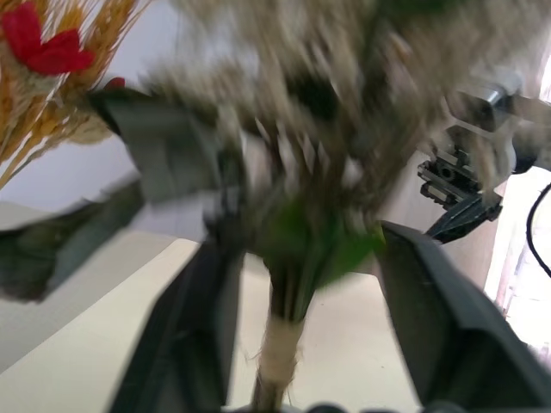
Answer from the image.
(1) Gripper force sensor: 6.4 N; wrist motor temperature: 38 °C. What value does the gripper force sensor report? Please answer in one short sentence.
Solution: The gripper force sensor reports 6.4 N.
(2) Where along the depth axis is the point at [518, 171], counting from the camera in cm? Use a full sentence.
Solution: From the viewpoint of this photo, the point at [518, 171] is 25.2 cm away.
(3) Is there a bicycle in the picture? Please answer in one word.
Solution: No
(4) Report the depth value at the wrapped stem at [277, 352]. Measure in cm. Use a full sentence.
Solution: The estimated depth of the wrapped stem at [277, 352] from the camera is 9.6 cm.
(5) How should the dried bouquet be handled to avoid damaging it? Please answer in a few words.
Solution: Gently, by the wrapped stem.
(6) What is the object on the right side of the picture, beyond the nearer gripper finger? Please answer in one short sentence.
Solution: It is a black and grey robotic arm with a gripper.
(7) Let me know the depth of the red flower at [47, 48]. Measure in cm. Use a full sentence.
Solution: The depth of the red flower at [47, 48] is 10.9 cm.
